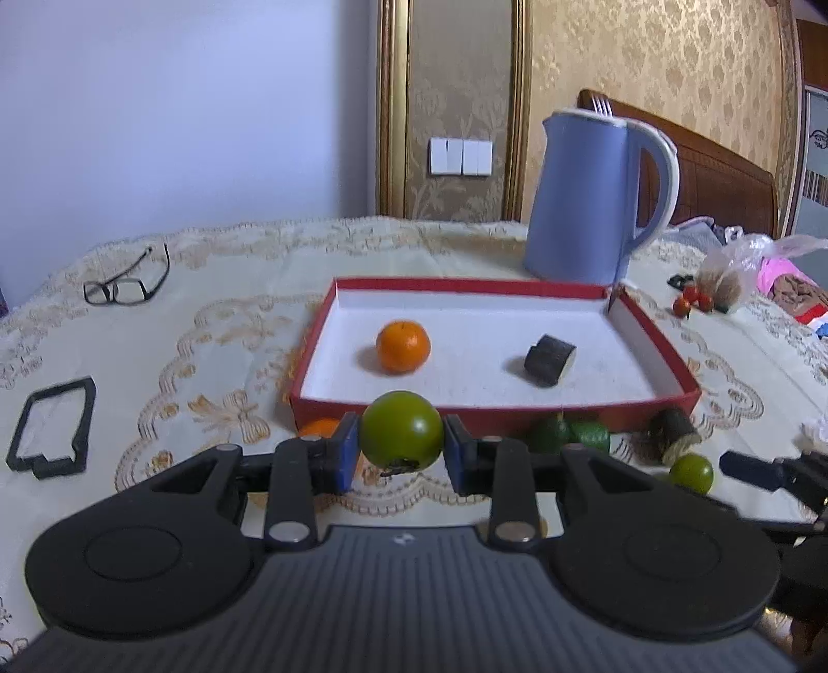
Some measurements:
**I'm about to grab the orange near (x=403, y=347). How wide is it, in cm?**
The orange near (x=403, y=347) is roughly 4.3 cm across.

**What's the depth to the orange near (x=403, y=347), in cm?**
In this image, the depth of the orange near (x=403, y=347) is roughly 29.6 cm.

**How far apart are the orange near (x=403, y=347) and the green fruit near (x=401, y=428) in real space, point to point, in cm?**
The actual distance between the orange near (x=403, y=347) and the green fruit near (x=401, y=428) is close to 16.9 cm.

